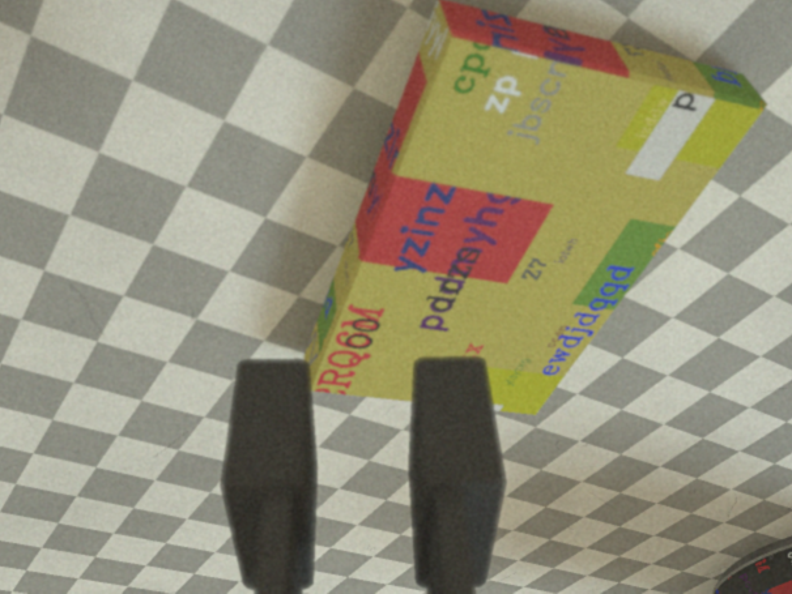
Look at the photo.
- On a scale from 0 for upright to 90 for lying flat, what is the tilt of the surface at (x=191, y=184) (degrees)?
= 90
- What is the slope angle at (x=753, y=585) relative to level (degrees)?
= 90
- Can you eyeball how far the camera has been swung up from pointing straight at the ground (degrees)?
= 47
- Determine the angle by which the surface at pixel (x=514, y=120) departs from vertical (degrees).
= 90
